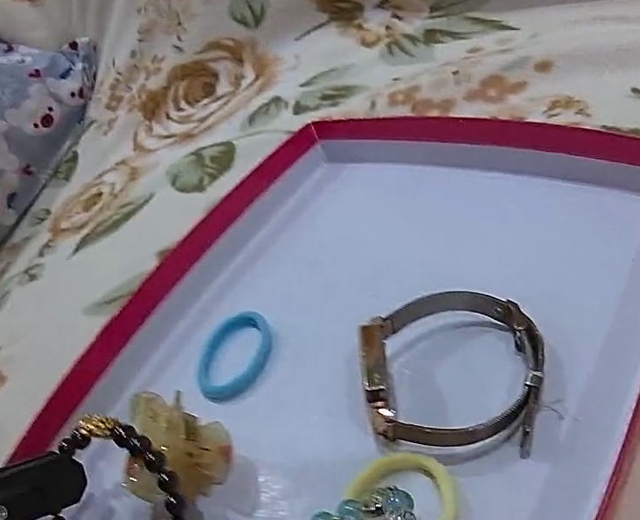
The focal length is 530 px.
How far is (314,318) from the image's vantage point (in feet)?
0.722

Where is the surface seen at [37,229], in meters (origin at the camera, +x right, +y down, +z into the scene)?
(-0.339, -0.056, 0.580)

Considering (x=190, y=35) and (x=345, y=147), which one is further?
(x=190, y=35)

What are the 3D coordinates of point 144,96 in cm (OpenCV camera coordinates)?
(-19.7, -19.2, 56.0)

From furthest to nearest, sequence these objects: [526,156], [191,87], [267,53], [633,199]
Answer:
1. [191,87]
2. [267,53]
3. [526,156]
4. [633,199]

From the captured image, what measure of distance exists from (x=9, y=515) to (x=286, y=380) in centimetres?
11.6

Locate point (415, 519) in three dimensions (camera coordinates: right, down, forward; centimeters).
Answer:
(2.6, 7.1, 13.2)

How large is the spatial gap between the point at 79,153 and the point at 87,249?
247 millimetres

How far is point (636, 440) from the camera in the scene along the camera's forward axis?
0.418 feet

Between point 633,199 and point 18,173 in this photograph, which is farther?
point 18,173

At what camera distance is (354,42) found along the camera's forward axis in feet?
1.438

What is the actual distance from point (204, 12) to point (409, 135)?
0.339m

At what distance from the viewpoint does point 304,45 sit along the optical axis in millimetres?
466

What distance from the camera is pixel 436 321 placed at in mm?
192

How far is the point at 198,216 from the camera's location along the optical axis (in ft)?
1.231

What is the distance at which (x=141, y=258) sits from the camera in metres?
0.345

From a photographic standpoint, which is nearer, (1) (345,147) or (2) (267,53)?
(1) (345,147)

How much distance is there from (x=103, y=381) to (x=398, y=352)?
0.452ft

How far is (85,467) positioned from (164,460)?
0.256 feet

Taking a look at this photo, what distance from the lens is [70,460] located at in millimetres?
171

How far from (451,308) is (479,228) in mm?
53

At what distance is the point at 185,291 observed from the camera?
0.260 metres

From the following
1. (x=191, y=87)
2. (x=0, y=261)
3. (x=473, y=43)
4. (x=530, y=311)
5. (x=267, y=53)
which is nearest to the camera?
(x=530, y=311)
